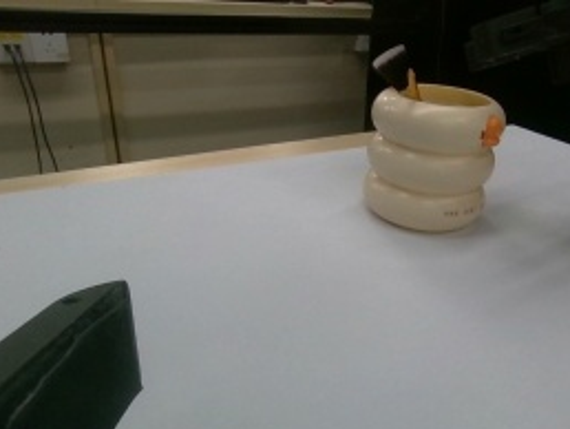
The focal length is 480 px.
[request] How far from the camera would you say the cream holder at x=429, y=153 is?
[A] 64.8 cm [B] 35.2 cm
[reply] B
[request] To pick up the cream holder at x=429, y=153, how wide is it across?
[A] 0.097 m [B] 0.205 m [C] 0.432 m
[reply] A
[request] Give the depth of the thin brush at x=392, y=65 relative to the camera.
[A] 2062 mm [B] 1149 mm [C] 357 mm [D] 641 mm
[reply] C
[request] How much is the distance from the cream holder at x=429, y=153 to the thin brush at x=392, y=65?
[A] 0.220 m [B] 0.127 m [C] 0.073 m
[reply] C
